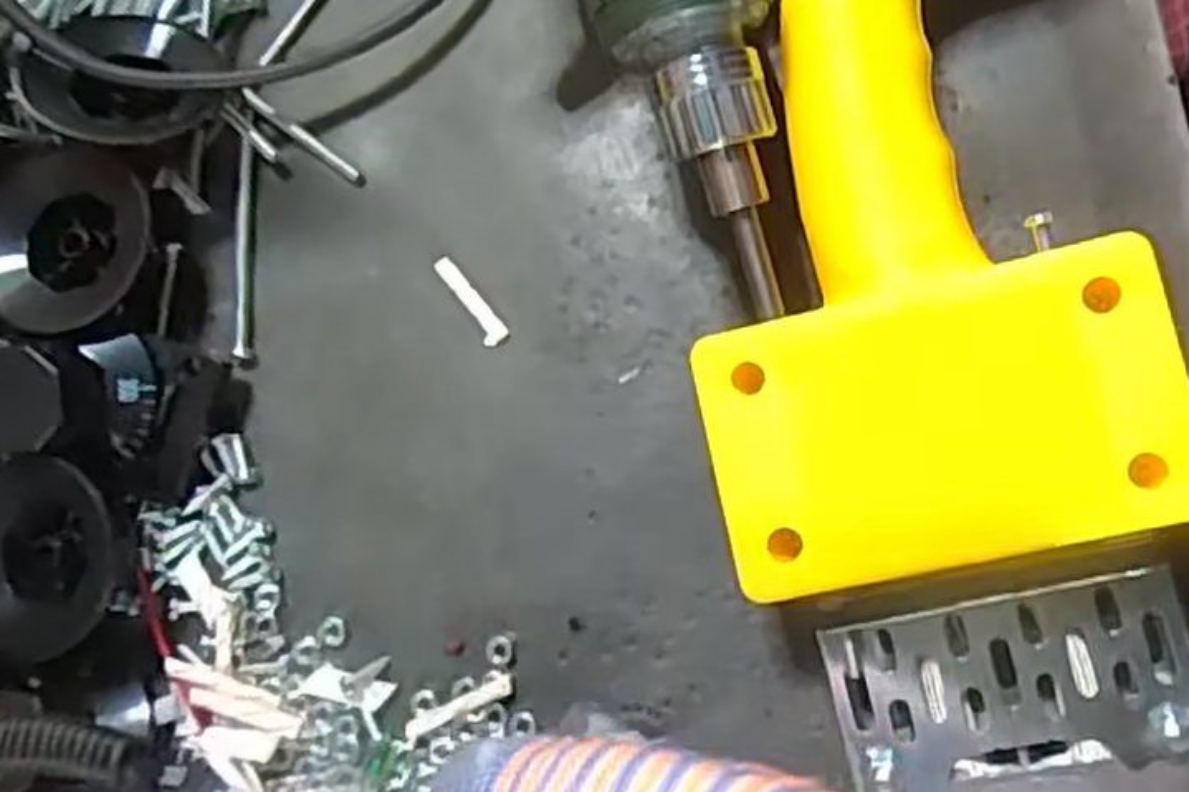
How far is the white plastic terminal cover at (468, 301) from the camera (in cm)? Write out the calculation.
Edges: (442, 256), (501, 345)
Physical size ≈ 2.9 cm
Size in the image = √((501 − 442)² + (345 − 256)²) = 107 px
Focal length ≈ 1100 px
Depth = focal length × physical size / size in the image = 1100 × 2.9 / 107 = 29.8 cm
